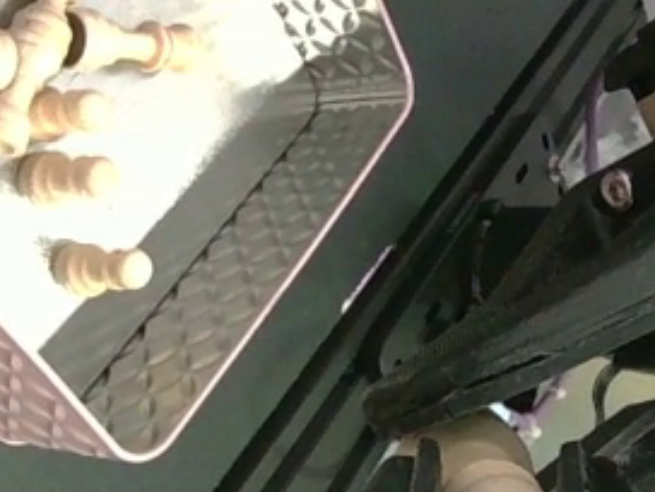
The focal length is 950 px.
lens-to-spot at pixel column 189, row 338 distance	29 cm
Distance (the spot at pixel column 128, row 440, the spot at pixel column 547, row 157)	33 cm
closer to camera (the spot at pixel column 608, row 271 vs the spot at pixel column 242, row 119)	the spot at pixel column 608, row 271
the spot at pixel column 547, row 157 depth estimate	53 cm
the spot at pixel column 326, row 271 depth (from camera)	39 cm
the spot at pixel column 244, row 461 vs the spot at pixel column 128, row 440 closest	the spot at pixel column 128, row 440
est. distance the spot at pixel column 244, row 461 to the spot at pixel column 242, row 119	12 cm
